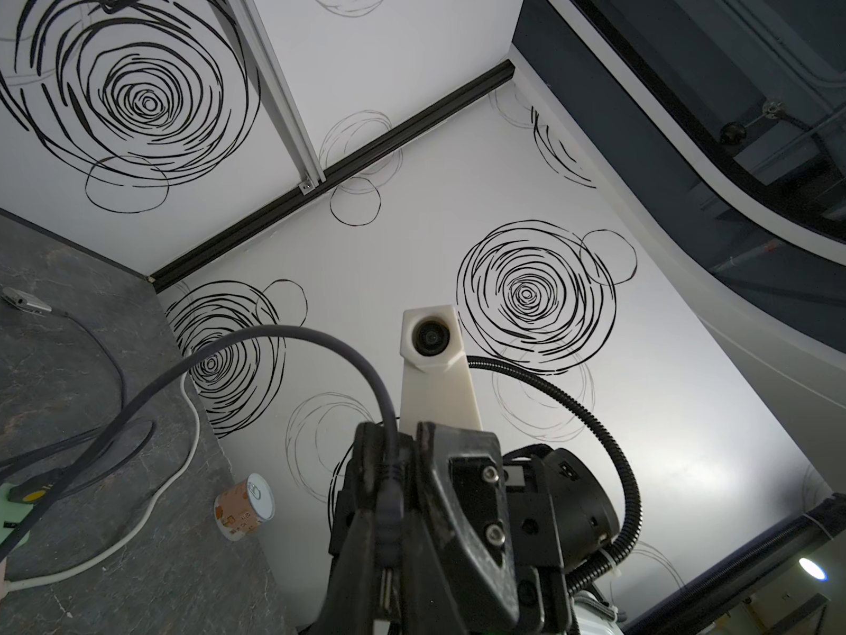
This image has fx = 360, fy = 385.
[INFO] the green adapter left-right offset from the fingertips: left by 26.1 centimetres
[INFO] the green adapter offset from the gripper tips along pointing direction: 9.6 centimetres
